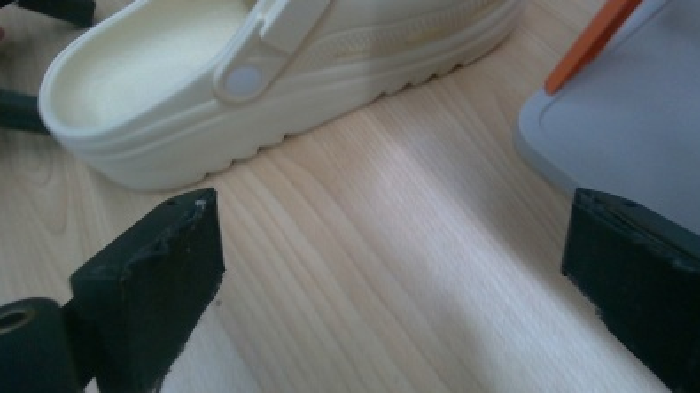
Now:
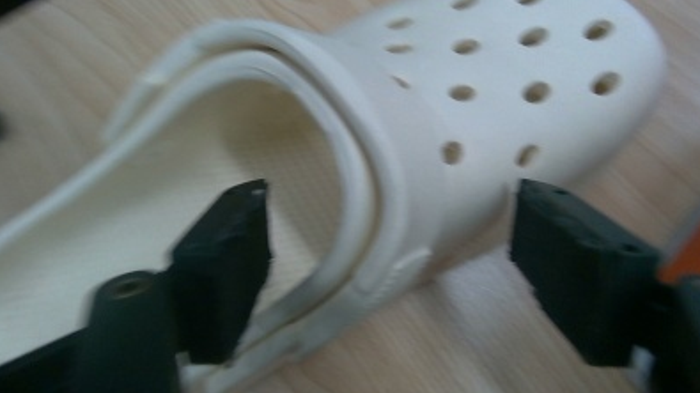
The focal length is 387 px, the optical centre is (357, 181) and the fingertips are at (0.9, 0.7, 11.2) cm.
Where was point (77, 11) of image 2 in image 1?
out of view
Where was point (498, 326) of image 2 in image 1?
[431, 129]
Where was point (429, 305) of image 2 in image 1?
[381, 116]
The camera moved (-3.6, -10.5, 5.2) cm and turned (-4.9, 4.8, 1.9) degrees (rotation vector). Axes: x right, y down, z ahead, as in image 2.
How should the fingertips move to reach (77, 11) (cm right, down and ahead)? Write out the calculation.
Match in image 1: out of view, so can't triangulate
Depth ≈ 22.3 cm
Right of the camera ≈ -16.4 cm
Down from the camera ≈ -10.0 cm
From the fingertips = (right, down, depth) - fingertips = (-16.4, -10.0, 22.3) - (0.9, 0.7, 11.2) = (-17.3, -10.7, 11.1) cm
Would closing now pinch that exact spot? no
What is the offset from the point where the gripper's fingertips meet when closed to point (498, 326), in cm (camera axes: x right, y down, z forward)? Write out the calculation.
Match in image 1: (431, 129)
Lens distortion: small
Corrected for the turn = (431, 129) rotated by (4.9, -4.8, -1.9) degrees = (396, 94)
Disparity in y = 94 - 326 = -232 px
Pixels from centre = 94 - 181 = -87 px
Depth = (focal length × move down - pixels from centre × move ahead) / disparity = (387 × (-10.5) - (-87) × 5.2) / (-232) = (-4063.5 - (-452.4)) / (-232) = -3611.1 / (-232) = 15.6 cm
Right of the camera = (x - centre x) × depth / focal length = (498 - 357) × 15.6 / 387 = 5.7 cm
Down from the camera = (y - centre y) × depth / focal length = (326 - 181) × 15.6 / 387 = 5.8 cm
From the fingertips = (right, down, depth) - fingertips = (5.7, 5.8, 15.6) - (0.9, 0.7, 11.2) = (4.8, 5.1, 4.4) cm
Would closing now pinch that exact spot? no
